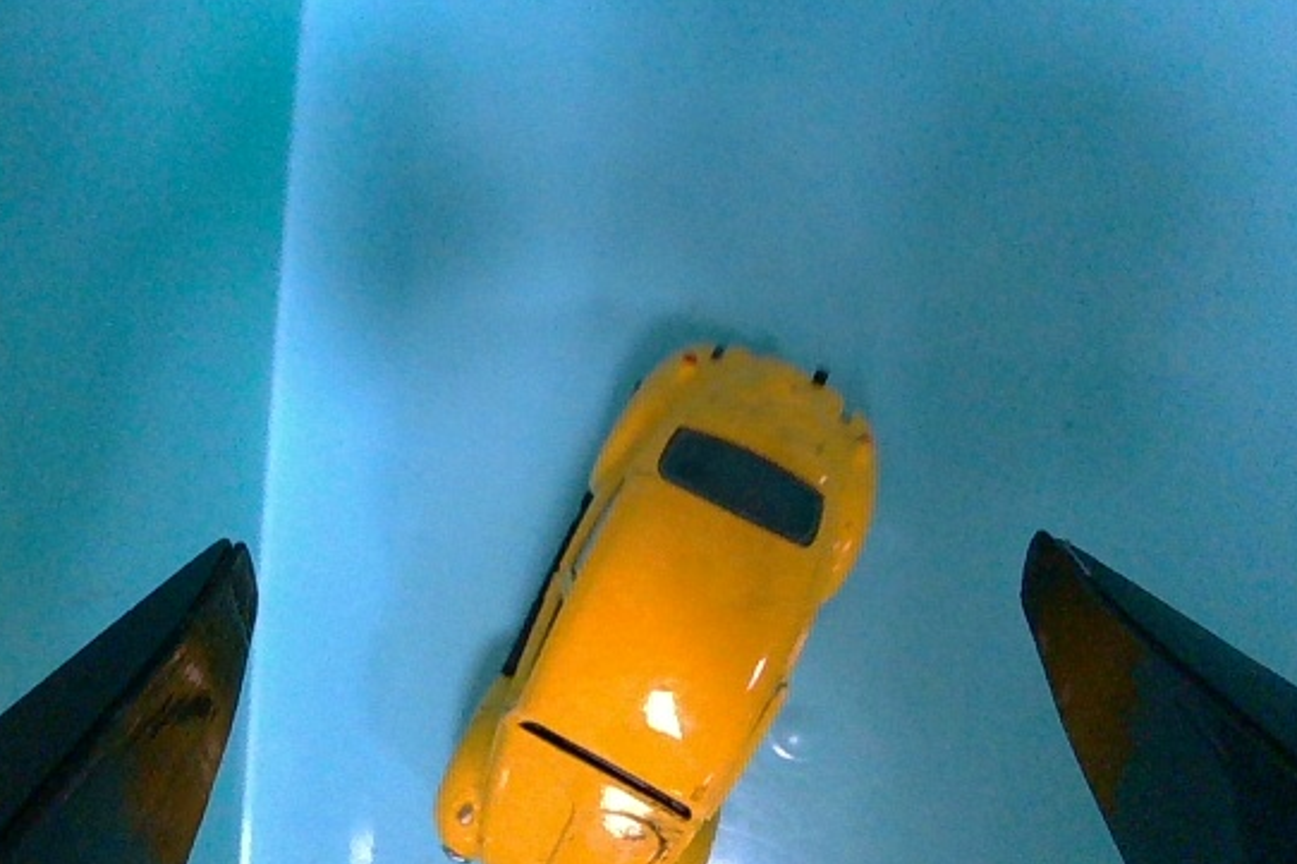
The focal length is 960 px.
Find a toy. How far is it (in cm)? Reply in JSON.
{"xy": [625, 714], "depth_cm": 14.2}
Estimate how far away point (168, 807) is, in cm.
8.2
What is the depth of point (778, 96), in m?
0.183
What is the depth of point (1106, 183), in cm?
17.2
